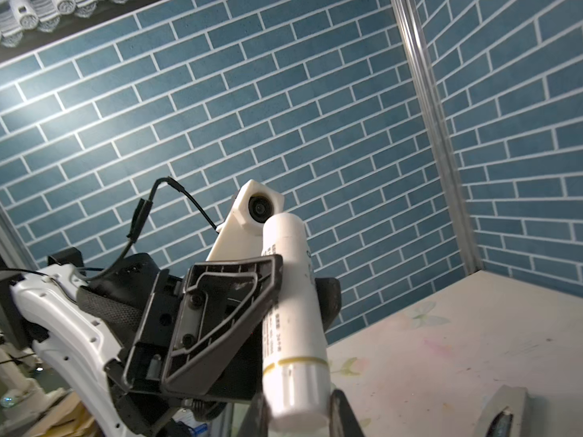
Wider than 0.9 cm? I mean the cap. Yes or no? yes
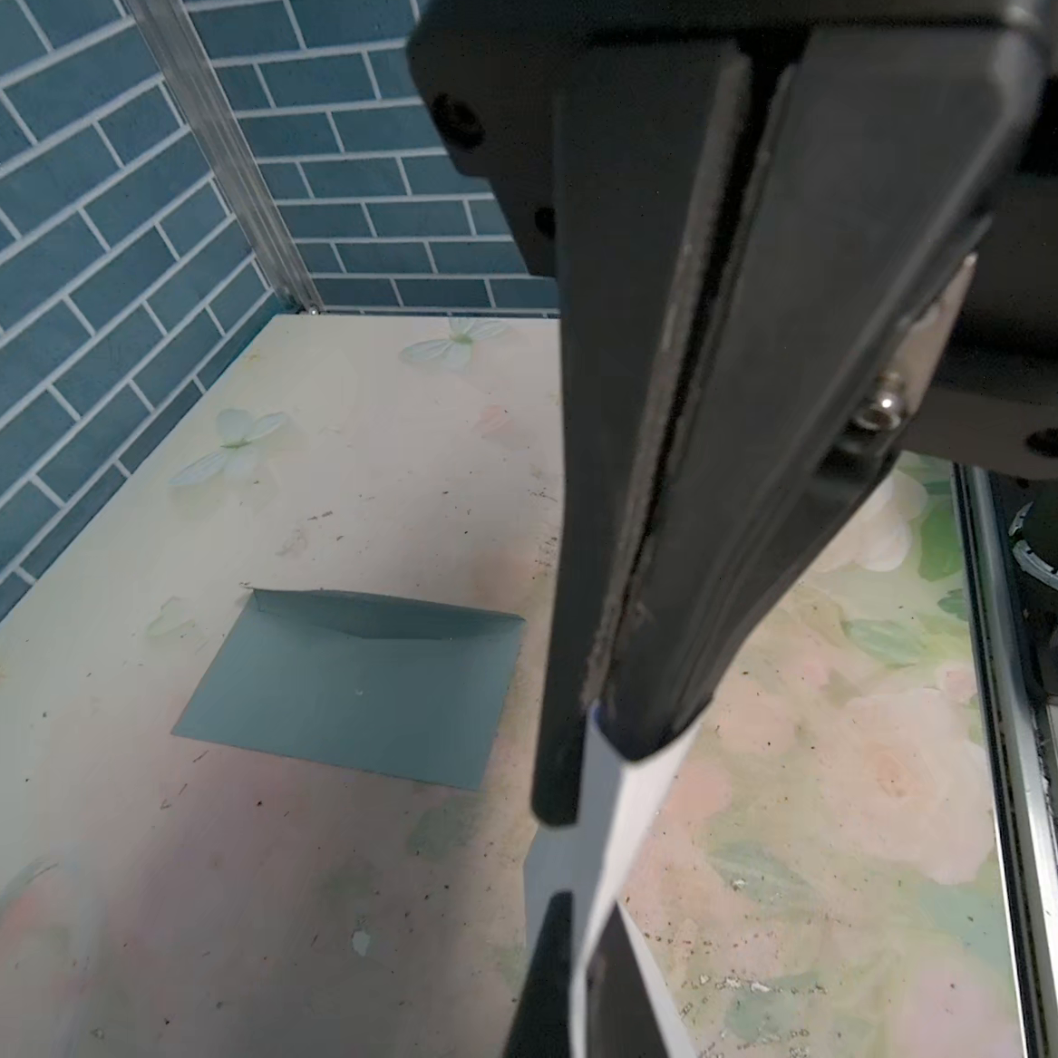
Wider than 27 cm? I mean the teal envelope. Yes or no? no
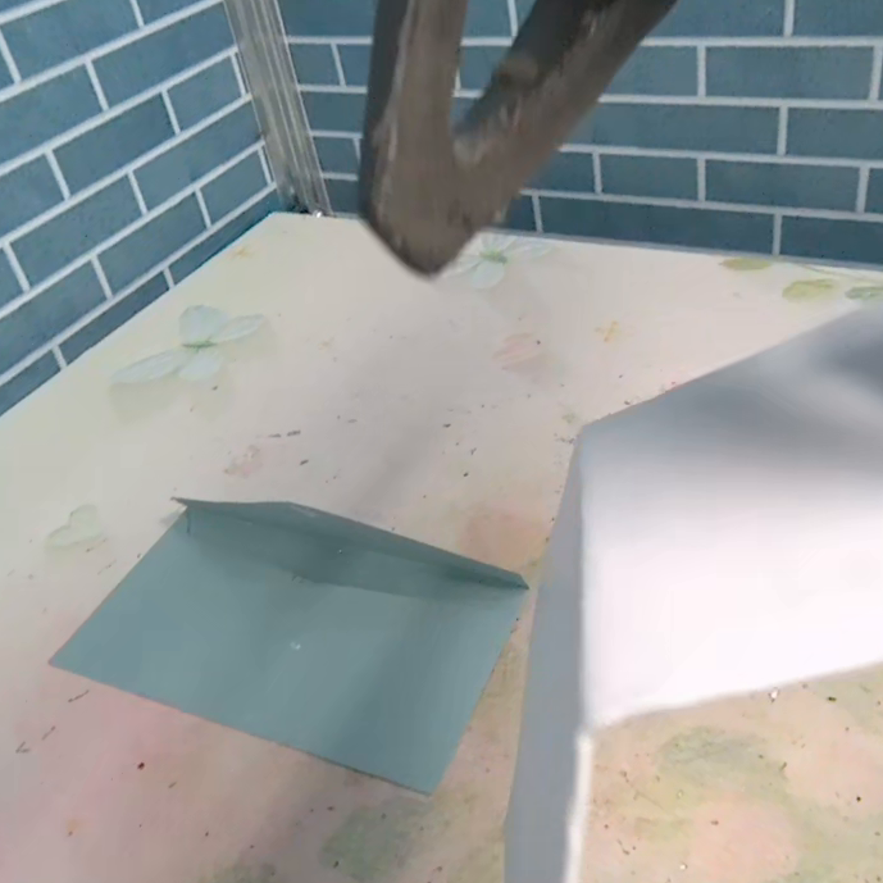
Wider than 30 cm? I mean the envelope. Yes or no? no
